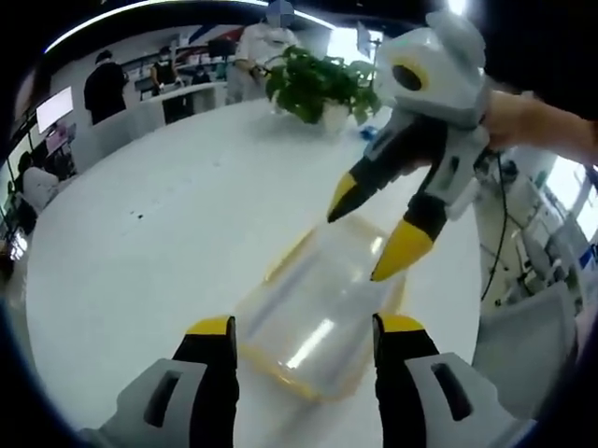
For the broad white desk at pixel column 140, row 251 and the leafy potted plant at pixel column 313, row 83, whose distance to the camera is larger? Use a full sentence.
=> Checking the broad white desk at pixel column 140, row 251 against the leafy potted plant at pixel column 313, row 83, the farther from the camera turns out to be the leafy potted plant.
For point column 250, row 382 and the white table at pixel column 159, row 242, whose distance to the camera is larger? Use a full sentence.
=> Checking point column 250, row 382 against the white table at pixel column 159, row 242, the farther from the camera turns out to be the white table at pixel column 159, row 242.
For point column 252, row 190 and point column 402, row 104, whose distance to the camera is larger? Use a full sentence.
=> Checking point column 252, row 190 against point column 402, row 104, the farther from the camera turns out to be point column 252, row 190.
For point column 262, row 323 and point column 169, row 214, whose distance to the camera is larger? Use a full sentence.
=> Checking point column 262, row 323 against point column 169, row 214, the farther from the camera turns out to be point column 169, row 214.
